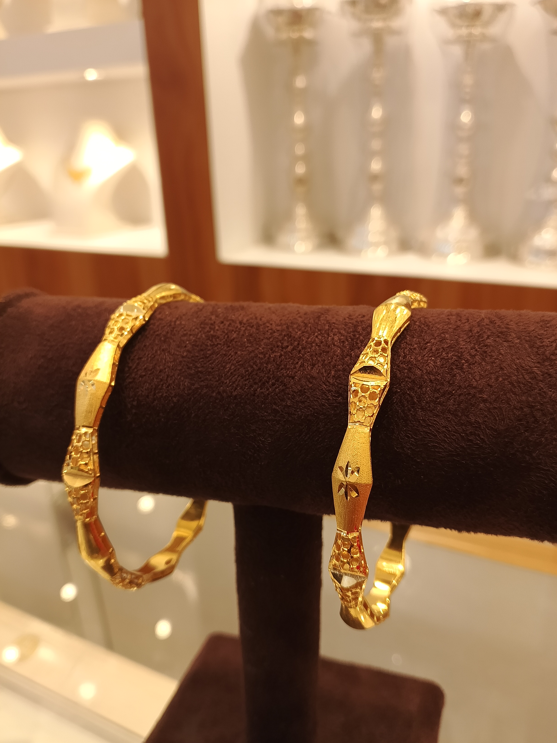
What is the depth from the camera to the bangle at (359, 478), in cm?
12.2
